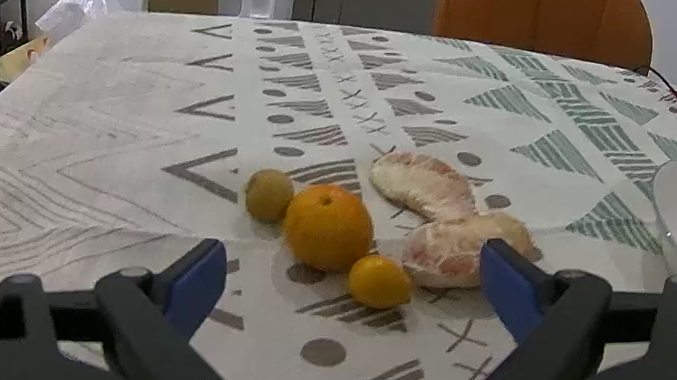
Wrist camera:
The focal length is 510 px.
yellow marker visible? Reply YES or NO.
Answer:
NO.
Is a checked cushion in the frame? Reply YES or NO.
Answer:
NO.
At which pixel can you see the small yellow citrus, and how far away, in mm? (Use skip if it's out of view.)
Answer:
x=378, y=281, 211 mm
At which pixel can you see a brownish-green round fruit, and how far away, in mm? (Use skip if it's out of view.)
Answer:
x=269, y=195, 251 mm
